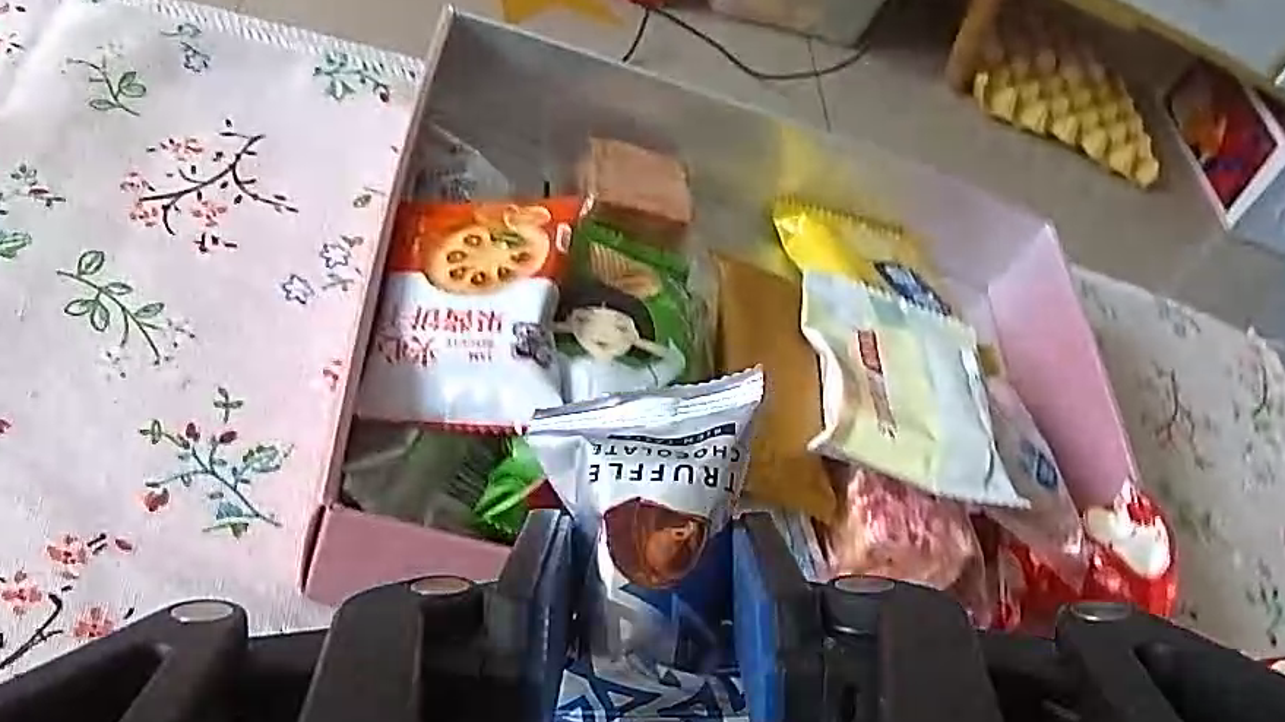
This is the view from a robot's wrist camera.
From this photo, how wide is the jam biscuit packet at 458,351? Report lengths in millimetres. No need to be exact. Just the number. 44
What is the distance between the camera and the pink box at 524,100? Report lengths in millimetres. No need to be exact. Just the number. 372
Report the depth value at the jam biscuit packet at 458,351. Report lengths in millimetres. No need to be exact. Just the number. 259
